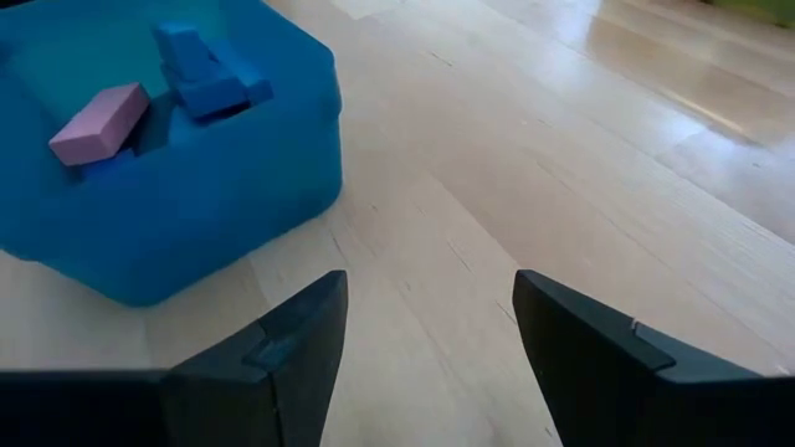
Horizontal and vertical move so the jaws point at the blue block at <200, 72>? Left 11.8 centimetres, up 5.7 centimetres.
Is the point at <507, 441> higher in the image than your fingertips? No.
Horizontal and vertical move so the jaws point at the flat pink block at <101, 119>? Left 16.3 centimetres, up 3.4 centimetres.
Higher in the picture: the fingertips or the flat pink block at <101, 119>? The flat pink block at <101, 119>.
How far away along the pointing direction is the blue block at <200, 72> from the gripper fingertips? Around 13.3 centimetres.
